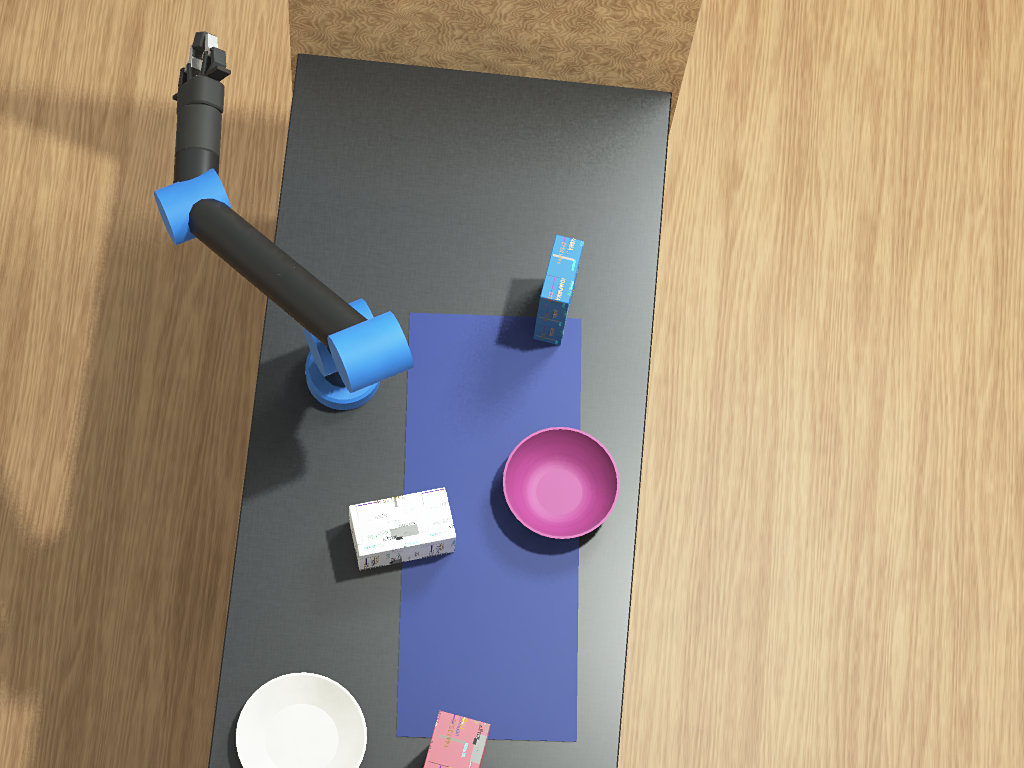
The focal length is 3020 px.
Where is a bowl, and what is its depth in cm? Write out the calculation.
Location: (561, 482)
Edges: (503, 483), (619, 483)
Size in the image = 619 − 503 = 116 px
Actual size ≈ 15.1 cm
Depth = focal length × actual size / size in the image = 3020 × 15.1 / 116 = 393.1 cm
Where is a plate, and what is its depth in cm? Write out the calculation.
Location: (301, 725)
Edges: (238, 720), (364, 720)
Size in the image = 364 − 238 = 126 px
Actual size ≈ 15.9 cm
Depth = focal length × actual size / size in the image = 3020 × 15.9 / 126 = 381.1 cm
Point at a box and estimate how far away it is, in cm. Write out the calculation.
Location: (402, 528)
Edges: (353, 538), (451, 519)
Size in the image = √((451 − 353)² + (538 − 519)²) = 100 px
Actual size ≈ 12.8 cm
Depth = focal length × actual size / size in the image = 3020 × 12.8 / 100 = 386.6 cm
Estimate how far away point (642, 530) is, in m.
4.627
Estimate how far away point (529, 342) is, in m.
4.025
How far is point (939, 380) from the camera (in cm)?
473.1
